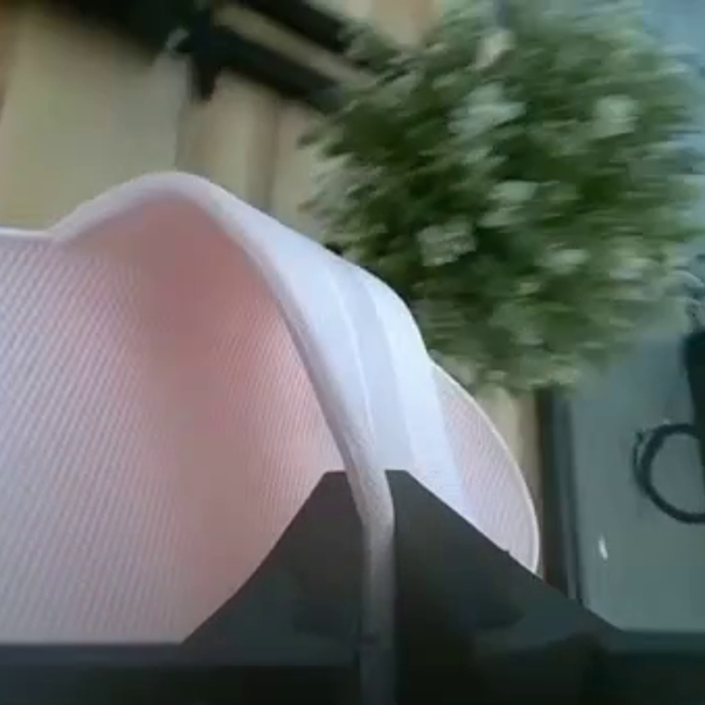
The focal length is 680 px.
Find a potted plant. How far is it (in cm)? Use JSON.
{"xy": [506, 196], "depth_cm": 23.9}
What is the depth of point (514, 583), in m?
0.069
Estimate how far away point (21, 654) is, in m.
0.035
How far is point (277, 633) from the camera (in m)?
0.059
